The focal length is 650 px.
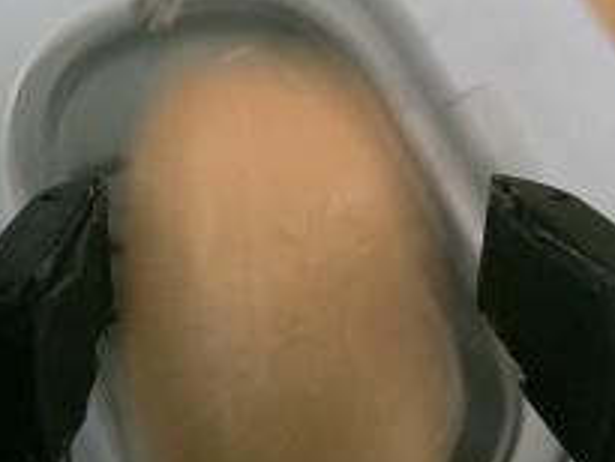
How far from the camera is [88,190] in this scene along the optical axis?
0.305ft

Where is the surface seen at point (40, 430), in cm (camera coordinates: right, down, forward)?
(-2.8, 2.1, 6.8)

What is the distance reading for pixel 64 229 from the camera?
0.267 feet

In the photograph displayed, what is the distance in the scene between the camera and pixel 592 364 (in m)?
0.076

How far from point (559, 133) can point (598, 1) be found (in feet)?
0.235

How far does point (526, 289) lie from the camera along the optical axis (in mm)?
89

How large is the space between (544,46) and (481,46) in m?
0.022

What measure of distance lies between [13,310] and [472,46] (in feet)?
0.577

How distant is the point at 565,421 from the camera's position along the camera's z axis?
8.2cm

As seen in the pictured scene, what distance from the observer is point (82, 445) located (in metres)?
0.157

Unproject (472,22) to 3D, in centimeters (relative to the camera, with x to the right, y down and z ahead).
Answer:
(5.2, -6.6, 20.8)

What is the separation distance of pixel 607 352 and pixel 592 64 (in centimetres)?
16.6

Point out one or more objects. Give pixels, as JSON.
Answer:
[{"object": "white oval container", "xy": [58, 82]}]

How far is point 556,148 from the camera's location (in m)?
0.205

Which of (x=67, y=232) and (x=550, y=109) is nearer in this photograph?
(x=67, y=232)

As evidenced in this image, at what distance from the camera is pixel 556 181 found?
20.3cm
